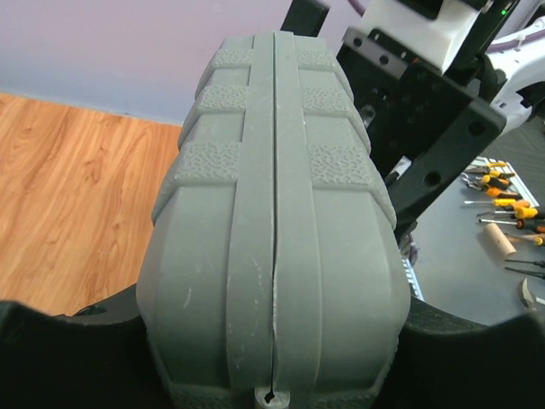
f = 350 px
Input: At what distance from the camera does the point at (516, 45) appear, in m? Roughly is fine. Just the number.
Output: 0.36
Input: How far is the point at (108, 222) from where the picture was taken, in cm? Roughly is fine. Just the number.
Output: 52
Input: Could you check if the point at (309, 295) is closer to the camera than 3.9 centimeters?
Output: no
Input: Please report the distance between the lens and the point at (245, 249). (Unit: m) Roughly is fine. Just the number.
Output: 0.07
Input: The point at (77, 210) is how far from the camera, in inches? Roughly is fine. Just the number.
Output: 21
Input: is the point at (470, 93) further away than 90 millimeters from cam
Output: yes
